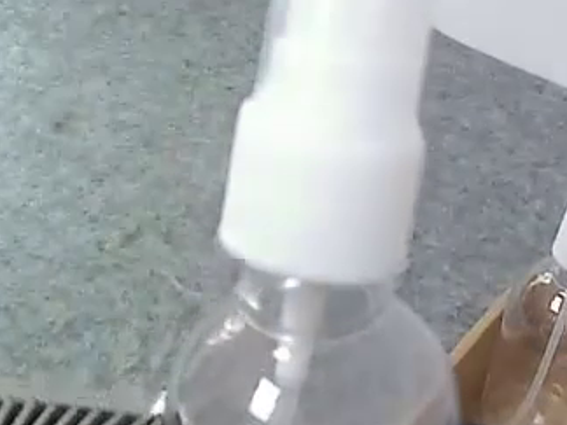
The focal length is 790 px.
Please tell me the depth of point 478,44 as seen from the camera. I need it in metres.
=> Along the camera's viewing axis, point 478,44 is 0.579 metres out.
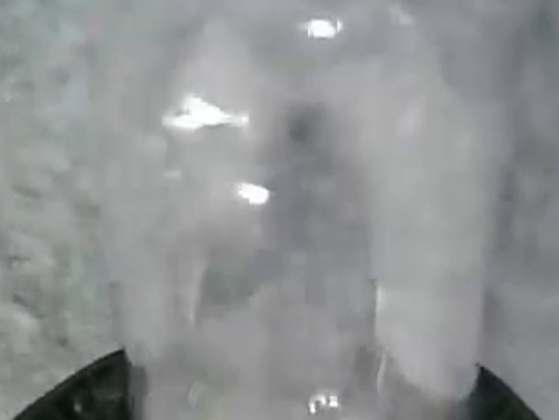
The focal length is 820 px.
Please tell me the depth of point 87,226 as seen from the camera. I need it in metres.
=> Along the camera's viewing axis, point 87,226 is 0.117 metres out.
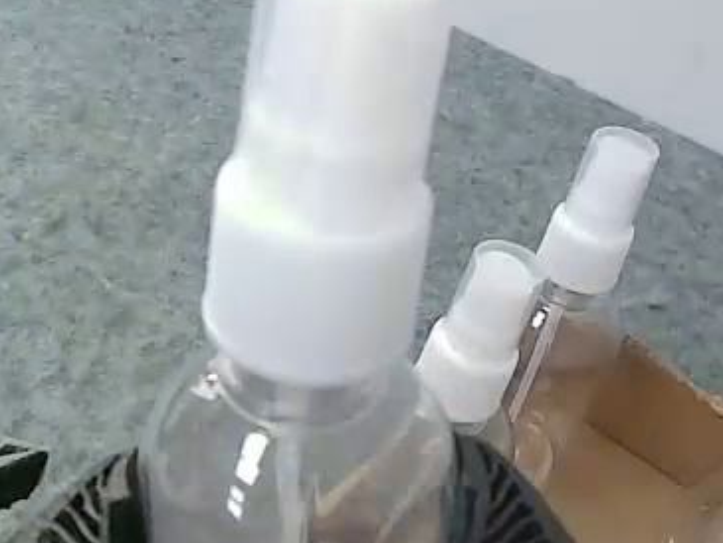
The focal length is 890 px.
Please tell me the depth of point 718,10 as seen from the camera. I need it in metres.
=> Along the camera's viewing axis, point 718,10 is 0.480 metres out.
